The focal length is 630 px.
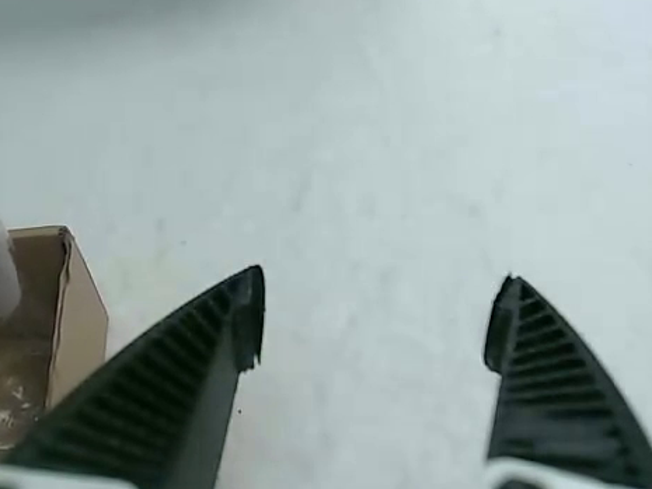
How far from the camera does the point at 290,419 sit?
0.214 metres

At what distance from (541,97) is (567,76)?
0.083ft

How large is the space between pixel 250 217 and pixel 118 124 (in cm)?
9.8

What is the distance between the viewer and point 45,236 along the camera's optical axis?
19.4cm

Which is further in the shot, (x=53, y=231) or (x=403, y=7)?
(x=403, y=7)

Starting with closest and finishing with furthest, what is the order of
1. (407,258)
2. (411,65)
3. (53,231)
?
(53,231)
(407,258)
(411,65)

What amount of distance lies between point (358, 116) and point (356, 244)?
0.285 ft

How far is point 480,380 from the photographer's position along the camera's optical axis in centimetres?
22.4

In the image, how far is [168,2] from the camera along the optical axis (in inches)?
15.75

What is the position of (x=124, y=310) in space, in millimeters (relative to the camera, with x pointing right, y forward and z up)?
(-78, 242, -25)

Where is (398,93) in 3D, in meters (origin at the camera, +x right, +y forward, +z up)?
(0.039, 0.335, 0.081)

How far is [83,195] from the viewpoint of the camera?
0.283 metres

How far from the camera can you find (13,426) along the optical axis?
8.15 inches

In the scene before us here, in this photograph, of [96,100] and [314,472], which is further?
[96,100]

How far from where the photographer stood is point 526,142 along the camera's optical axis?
0.309 m

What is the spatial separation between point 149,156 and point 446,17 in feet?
0.676

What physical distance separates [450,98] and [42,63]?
0.756 ft

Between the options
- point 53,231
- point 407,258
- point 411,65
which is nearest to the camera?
point 53,231

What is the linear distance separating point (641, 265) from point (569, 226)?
1.21 inches

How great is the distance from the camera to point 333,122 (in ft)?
1.048

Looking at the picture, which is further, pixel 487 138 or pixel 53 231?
pixel 487 138

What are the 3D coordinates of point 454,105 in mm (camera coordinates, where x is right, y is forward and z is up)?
(67, 329, 72)

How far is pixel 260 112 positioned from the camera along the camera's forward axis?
32.5 cm
